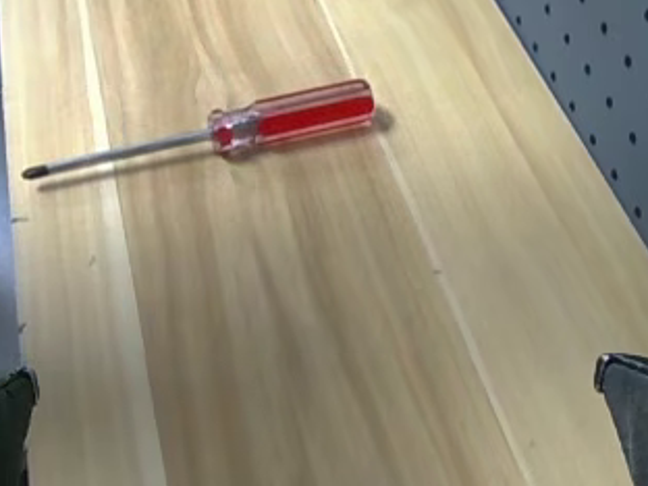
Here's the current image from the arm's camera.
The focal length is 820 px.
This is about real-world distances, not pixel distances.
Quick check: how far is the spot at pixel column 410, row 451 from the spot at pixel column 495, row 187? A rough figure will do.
Somewhere around 153 millimetres.

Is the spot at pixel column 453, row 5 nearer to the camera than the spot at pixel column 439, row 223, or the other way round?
the spot at pixel column 439, row 223

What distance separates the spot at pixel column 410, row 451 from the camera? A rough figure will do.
The camera is 334 millimetres from the spot at pixel column 410, row 451.

